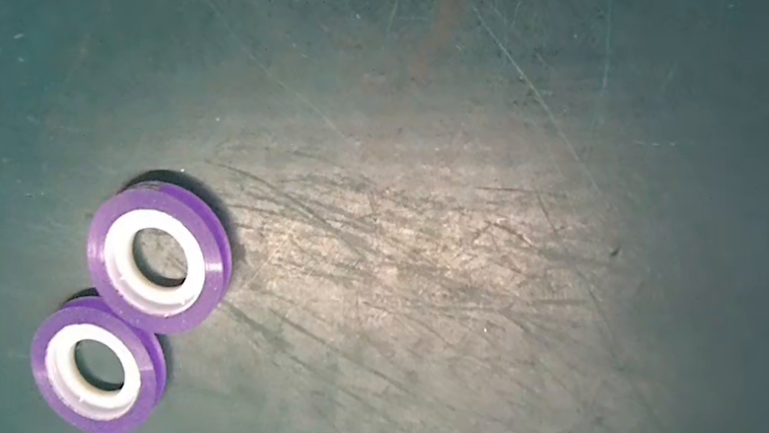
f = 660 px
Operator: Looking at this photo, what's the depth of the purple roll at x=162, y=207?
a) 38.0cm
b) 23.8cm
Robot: b) 23.8cm
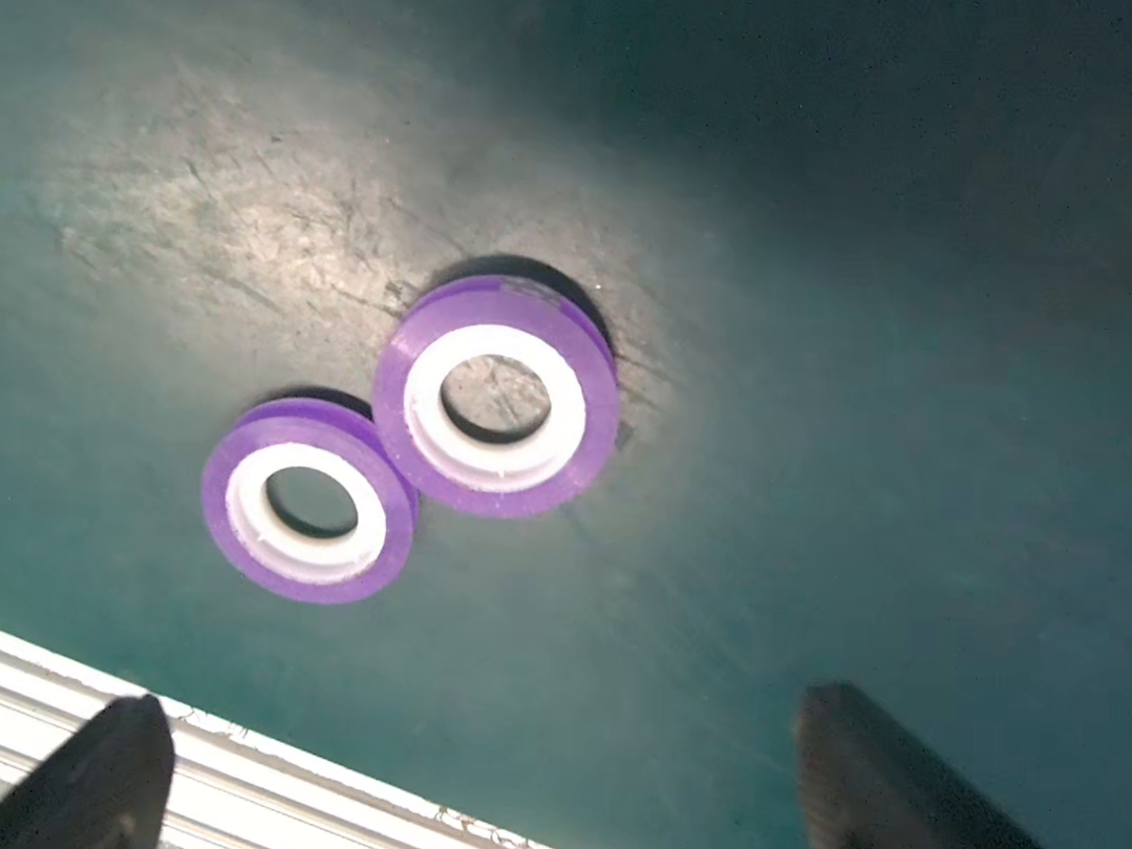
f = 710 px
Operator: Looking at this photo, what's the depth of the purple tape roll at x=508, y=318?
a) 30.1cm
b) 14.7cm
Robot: b) 14.7cm
